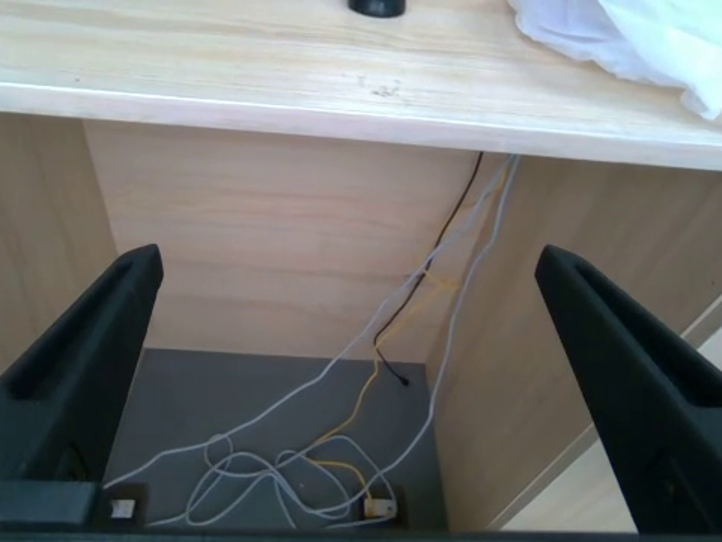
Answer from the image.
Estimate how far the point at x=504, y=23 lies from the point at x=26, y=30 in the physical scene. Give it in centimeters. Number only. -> 38.2
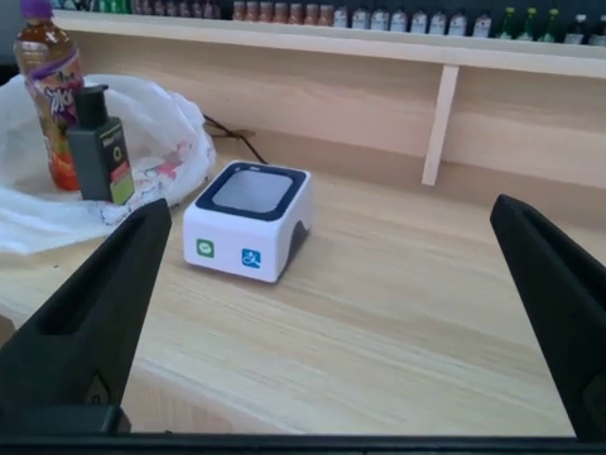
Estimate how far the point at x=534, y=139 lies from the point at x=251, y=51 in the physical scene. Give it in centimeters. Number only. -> 46.9
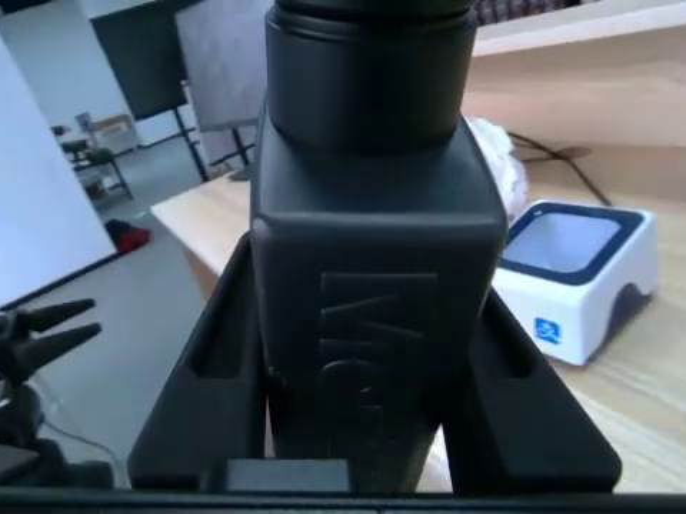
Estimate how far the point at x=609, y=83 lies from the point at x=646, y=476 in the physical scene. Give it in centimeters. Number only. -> 54.0
